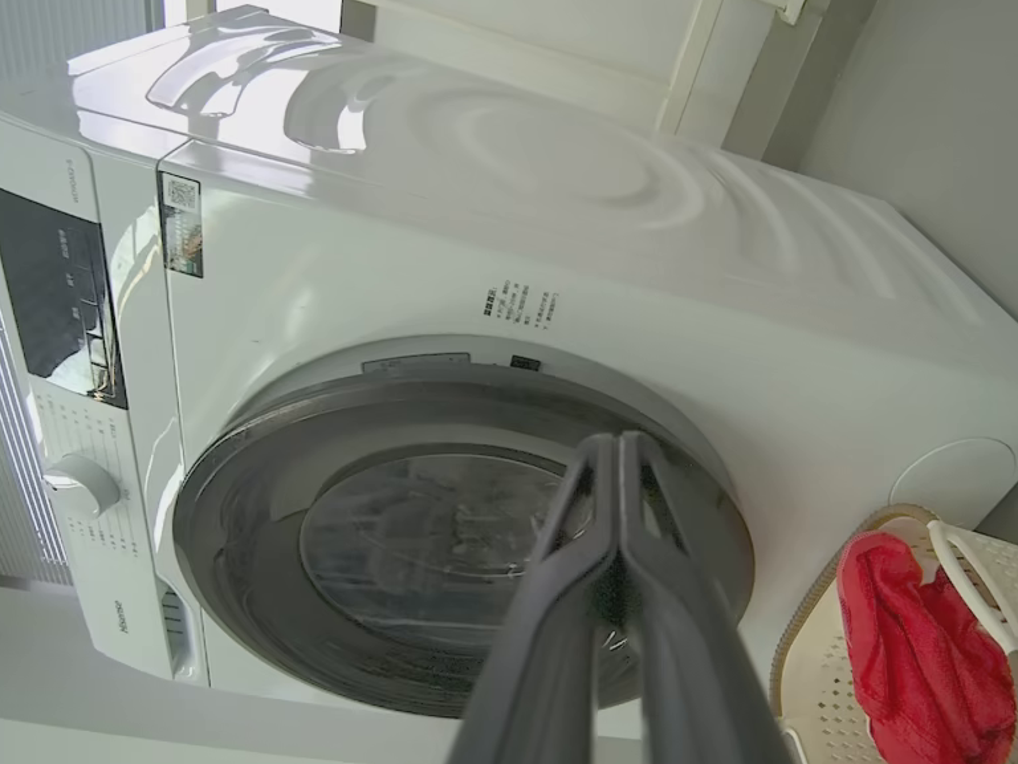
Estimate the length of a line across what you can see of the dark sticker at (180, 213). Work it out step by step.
True size ≈ 6.1 cm
Edge pixels: (179, 176), (182, 271)
Size in the image = √((182 − 179)² + (271 − 176)²) = 95 px
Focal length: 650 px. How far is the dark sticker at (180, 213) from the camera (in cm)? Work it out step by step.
Depth = focal length × true size ÷ size in the image = 650 × 6.1 ÷ 95 = 41.7 cm
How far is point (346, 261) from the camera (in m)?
0.411
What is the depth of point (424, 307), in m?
0.431
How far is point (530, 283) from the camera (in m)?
0.422
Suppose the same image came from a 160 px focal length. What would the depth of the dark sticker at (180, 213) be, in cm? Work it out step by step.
Depth = focal length × true size ÷ size in the image = 160 × 6.1 ÷ 95 = 10.3 cm
